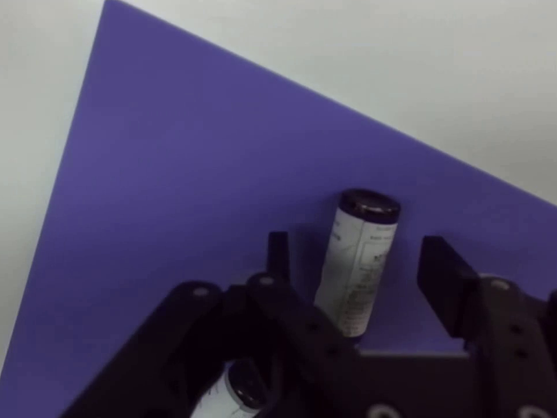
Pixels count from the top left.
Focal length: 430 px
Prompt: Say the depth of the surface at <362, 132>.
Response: Looks like 6.7 inches.

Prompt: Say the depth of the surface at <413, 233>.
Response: Looks like 7.1 inches.

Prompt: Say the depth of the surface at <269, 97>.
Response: Looks like 6.6 inches.

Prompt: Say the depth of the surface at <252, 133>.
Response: Looks like 6.8 inches.

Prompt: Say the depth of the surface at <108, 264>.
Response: Looks like 7.8 inches.

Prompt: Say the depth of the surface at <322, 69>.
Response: Looks like 6.5 inches.

